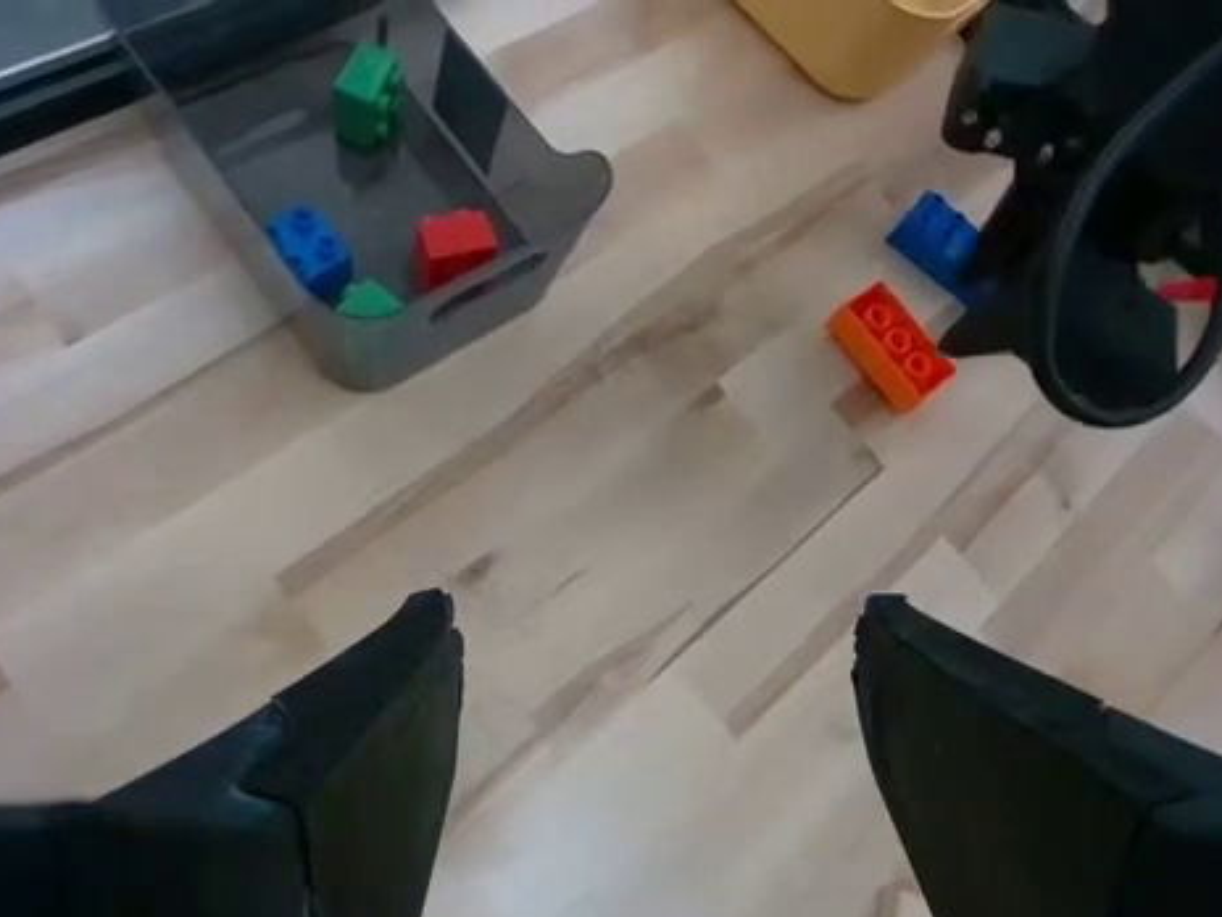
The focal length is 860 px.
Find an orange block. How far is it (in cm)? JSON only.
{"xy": [878, 333], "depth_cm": 44.1}
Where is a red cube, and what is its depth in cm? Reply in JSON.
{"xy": [456, 246], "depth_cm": 37.8}
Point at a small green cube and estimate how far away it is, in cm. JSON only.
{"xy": [370, 80], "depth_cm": 39.2}
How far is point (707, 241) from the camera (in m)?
0.456
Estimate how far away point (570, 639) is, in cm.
36.7
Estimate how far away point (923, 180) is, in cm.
51.1
